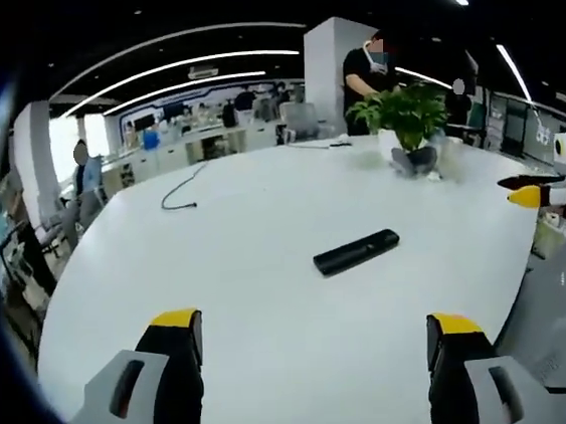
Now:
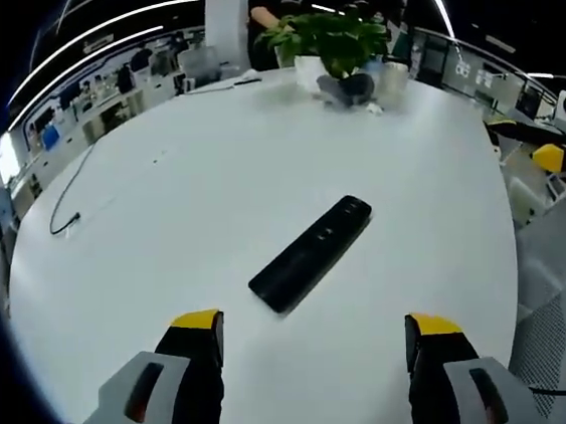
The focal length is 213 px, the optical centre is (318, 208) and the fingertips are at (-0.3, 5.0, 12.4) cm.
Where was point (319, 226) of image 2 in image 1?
[365, 241]
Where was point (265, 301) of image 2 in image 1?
[319, 267]
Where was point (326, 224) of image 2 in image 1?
[369, 241]
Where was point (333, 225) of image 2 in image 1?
[373, 243]
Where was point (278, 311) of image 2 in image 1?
[324, 274]
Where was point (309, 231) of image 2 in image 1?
[357, 242]
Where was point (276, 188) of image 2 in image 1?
[345, 220]
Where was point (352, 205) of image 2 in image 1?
[388, 236]
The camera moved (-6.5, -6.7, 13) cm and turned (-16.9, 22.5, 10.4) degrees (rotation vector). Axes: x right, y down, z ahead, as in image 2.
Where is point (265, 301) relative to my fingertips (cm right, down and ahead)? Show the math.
Match in image 1: (319, 267)
Lens distortion: too large to triangulate
Estimated depth ~ 15.7 cm
Right of the camera ~ -4.3 cm
Down from the camera ~ 7.5 cm
Offset = (right, down, depth) - fingertips = (-4.3, 7.5, 15.7) - (-0.3, 5.0, 12.4) = (-4.0, 2.5, 3.3) cm
Is that point where the fingertips would close? no
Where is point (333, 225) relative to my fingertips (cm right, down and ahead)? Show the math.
Match in image 1: (373, 243)
Lens distortion: too large to triangulate
Estimated depth ~ 21.7 cm
Right of the camera = (x - centre x) * depth / focal length = (333 - 318) * 21.7 / 213 = 1.5 cm
Down from the camera = (y - centre y) * depth / focal length = (225 - 208) * 21.7 / 213 = 1.7 cm
Offset = (right, down, depth) - fingertips = (1.5, 1.7, 21.7) - (-0.3, 5.0, 12.4) = (1.8, -3.3, 9.3) cm
Is that point where the fingertips would close? no
